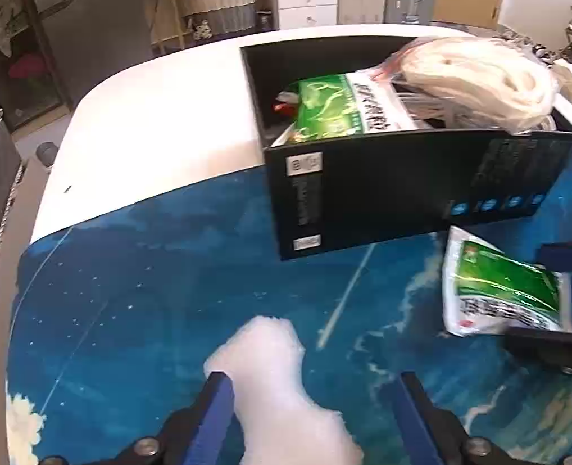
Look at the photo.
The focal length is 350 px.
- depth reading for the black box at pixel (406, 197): 14.9 cm
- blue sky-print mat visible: yes
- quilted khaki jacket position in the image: no quilted khaki jacket in view
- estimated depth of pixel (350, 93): 16.4 cm
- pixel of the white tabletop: (159, 124)
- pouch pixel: (502, 290)
